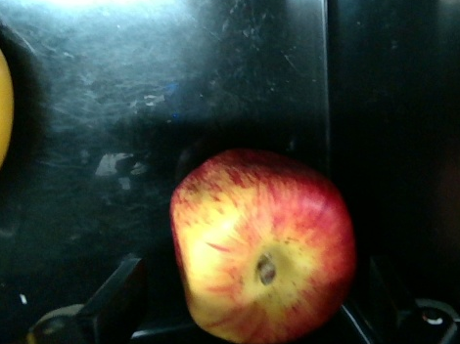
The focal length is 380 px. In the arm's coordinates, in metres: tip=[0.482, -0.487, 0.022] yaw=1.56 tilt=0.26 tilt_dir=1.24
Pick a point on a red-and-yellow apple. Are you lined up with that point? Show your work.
Red-and-yellow apple: pixel (261, 246)
Where the gripper would land: (260, 265)
Error right in the picture ≈ -0.003 m
Error up in the picture ≈ 0.025 m
Picture right, in the arm's axes = (cos(yaw), sin(yaw)) = (cos(1.56), sin(1.56)) = (0.011, 1.000)
Picture up, in the arm's axes = (-sin(yaw), cos(yaw)) = (-1.000, 0.011)
Move = error right × picture right + error up × picture up = -0.003 × (0.011, 1.000) + 0.025 × (-1.000, 0.011) = (-0.025, -0.003) m
Goal = tip + move = (0.482, -0.487) + (-0.025, -0.003) = (0.457, -0.490) m
Length of the move = √((-0.025)² + (-0.003)²) = 0.025 m
Lined up (within 0.02 m)? 0.025 ≥ 0.02, so no
